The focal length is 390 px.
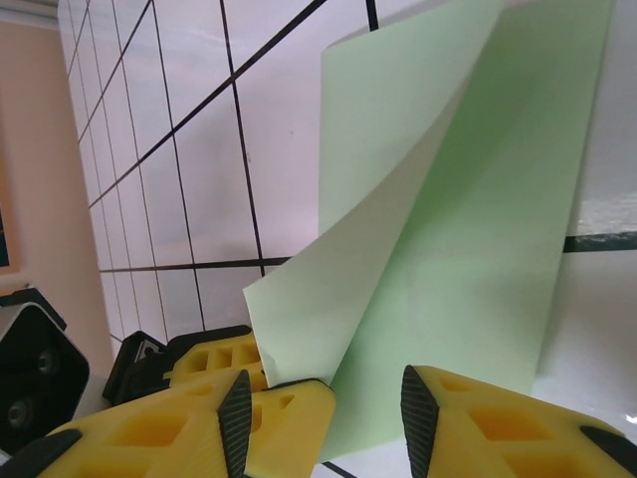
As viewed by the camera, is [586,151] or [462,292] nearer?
[586,151]

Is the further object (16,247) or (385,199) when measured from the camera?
(16,247)

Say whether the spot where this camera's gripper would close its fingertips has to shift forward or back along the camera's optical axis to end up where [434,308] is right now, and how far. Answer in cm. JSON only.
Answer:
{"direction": "forward", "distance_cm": 3.6}

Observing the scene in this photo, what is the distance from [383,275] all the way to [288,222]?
0.204 feet

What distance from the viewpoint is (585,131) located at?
0.089 meters

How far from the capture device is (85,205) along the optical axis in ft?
2.059

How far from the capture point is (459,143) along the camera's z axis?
0.114 m

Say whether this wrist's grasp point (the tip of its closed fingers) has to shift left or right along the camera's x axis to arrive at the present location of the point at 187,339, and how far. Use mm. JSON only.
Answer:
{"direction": "left", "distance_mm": 62}

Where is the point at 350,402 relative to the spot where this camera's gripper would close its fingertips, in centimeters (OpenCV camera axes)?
(1.2, 3.5, 7.7)

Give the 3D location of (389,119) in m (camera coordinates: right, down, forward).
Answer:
(0.024, -0.042, 0.132)

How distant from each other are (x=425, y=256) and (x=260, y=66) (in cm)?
12.4

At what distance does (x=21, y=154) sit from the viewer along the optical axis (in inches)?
23.27

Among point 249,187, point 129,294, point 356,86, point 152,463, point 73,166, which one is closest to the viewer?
point 152,463

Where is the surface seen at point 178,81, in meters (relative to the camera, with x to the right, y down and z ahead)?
(-0.096, -0.111, 0.268)

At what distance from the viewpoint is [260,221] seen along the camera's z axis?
208 mm

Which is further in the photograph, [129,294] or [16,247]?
[16,247]

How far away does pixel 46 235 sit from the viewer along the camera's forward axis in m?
0.601

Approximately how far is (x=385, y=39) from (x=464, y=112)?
1.56 inches

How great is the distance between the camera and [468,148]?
11.2 cm

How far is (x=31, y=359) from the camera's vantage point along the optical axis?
13.4 centimetres

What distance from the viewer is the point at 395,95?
0.424 feet

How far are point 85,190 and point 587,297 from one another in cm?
70.1

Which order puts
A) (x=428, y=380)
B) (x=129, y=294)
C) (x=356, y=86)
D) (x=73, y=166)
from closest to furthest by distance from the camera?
(x=428, y=380), (x=356, y=86), (x=129, y=294), (x=73, y=166)

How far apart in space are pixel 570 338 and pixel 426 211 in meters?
0.053

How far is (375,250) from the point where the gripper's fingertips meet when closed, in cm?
5.5

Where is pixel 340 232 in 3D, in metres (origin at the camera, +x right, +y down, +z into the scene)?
(0.008, -0.004, 0.132)

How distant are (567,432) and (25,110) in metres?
0.763
